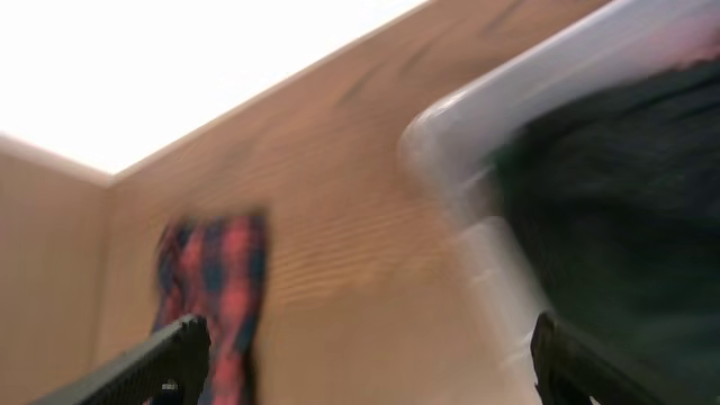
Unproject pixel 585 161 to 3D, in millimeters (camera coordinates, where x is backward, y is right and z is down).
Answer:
(-297, 182, -34)

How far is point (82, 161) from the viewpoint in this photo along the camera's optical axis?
0.656 meters

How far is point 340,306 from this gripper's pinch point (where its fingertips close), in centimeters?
33.6

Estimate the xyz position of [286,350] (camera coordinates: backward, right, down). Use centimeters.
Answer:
(-43.2, -9.0, 17.4)

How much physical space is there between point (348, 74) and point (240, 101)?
0.661 feet

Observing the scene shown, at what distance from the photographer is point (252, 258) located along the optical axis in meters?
0.443

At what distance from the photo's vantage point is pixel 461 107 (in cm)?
29.0

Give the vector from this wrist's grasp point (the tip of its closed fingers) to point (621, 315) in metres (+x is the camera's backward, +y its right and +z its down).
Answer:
(-0.154, 0.180, 0.044)

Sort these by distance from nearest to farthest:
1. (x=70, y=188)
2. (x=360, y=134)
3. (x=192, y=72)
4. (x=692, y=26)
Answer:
(x=692, y=26) < (x=360, y=134) < (x=192, y=72) < (x=70, y=188)

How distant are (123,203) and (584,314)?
2.389 ft

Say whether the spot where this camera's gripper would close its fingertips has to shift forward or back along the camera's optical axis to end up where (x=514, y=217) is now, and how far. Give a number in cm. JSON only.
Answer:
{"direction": "forward", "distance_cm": 21.1}

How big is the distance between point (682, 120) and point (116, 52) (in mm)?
624

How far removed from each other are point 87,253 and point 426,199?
586 millimetres

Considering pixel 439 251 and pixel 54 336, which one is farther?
pixel 54 336

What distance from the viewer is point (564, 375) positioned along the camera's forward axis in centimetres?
7.9

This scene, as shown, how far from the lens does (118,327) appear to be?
1.866ft

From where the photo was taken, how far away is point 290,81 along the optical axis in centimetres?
56.6

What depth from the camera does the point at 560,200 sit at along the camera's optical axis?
0.294 metres

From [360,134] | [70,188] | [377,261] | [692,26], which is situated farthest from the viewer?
[70,188]

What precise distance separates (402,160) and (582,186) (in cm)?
20.1

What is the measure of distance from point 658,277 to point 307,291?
0.338 meters

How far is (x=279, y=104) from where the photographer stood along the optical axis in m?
0.561

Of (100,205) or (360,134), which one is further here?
(100,205)

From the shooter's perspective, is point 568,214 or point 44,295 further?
point 44,295

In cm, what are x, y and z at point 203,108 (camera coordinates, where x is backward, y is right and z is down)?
(-60.2, -26.4, -15.7)

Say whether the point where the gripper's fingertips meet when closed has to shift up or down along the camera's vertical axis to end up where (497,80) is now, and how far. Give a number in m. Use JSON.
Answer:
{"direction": "up", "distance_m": 0.128}

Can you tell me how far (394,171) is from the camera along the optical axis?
0.440 m
